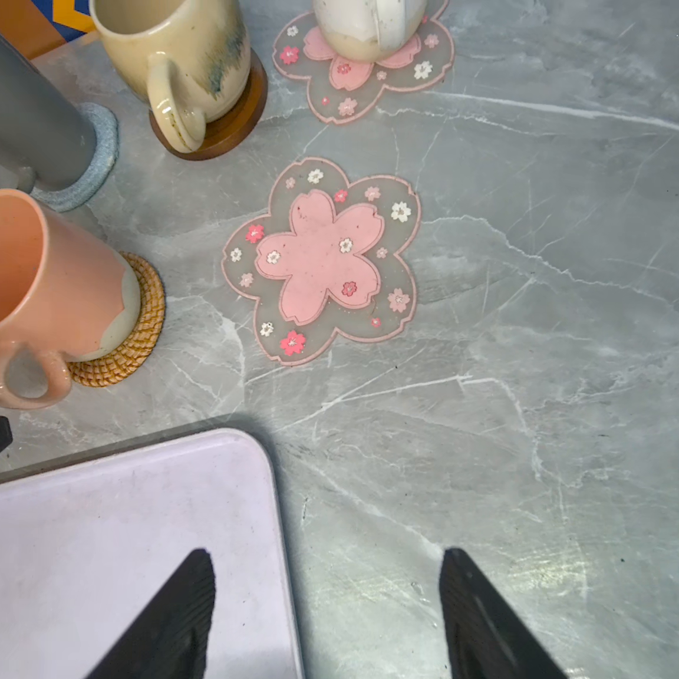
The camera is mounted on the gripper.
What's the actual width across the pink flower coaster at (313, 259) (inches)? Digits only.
5.8
